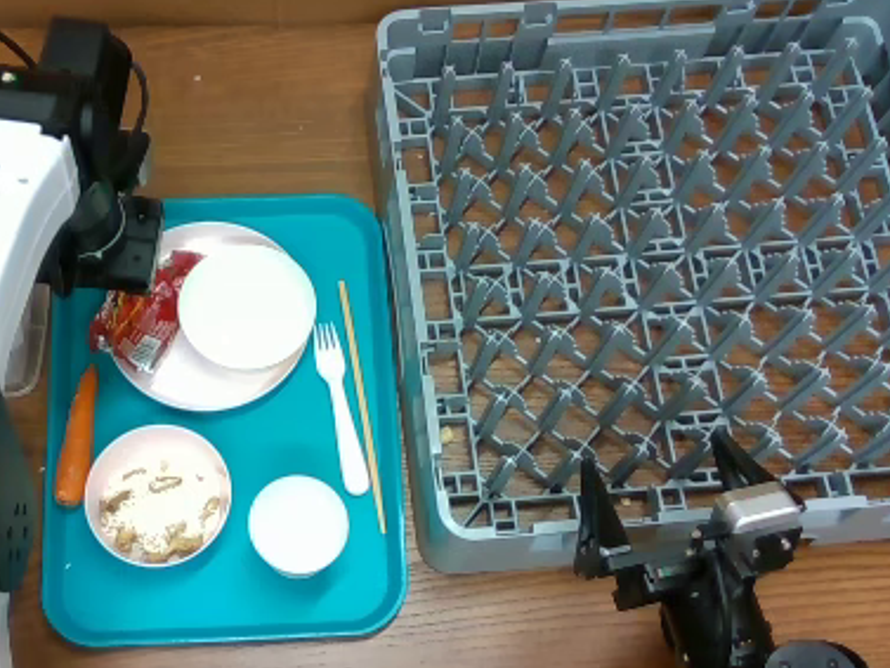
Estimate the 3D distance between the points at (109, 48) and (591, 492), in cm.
43.8
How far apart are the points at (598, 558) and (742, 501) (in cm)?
13.4
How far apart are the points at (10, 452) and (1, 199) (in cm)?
13.8
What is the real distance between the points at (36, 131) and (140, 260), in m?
0.20
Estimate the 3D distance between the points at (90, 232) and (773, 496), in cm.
48.5
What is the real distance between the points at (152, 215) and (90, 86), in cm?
17.0
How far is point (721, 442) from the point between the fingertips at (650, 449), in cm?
4.8
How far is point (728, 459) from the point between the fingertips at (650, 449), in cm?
5.4
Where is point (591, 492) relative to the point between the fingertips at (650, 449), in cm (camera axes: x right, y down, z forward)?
-4.8, 2.7, -2.7
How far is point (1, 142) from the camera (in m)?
0.59
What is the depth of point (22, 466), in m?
0.55
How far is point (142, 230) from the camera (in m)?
0.79
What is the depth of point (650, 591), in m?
0.68
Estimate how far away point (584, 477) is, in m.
0.74
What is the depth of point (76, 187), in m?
0.63
